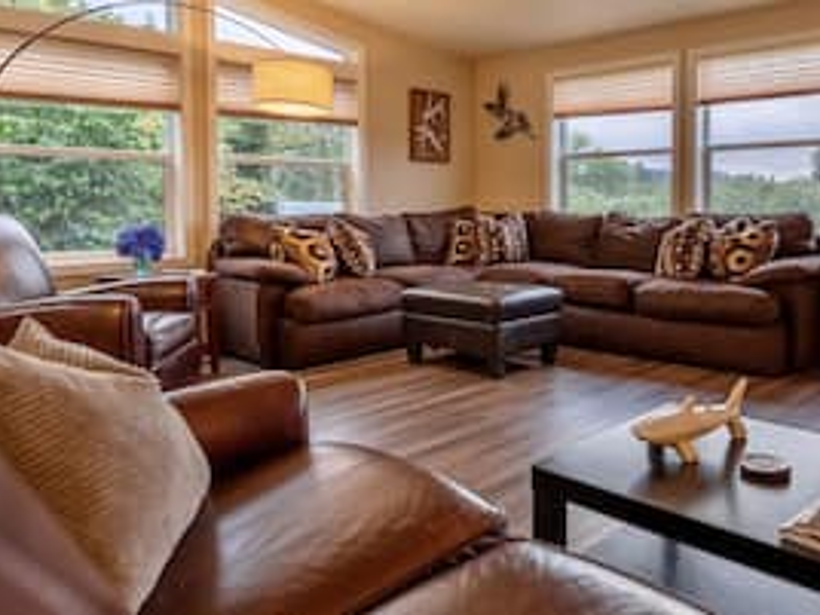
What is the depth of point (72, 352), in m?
1.397
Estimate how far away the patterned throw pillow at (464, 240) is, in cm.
582.8
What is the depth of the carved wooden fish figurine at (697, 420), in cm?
193.0
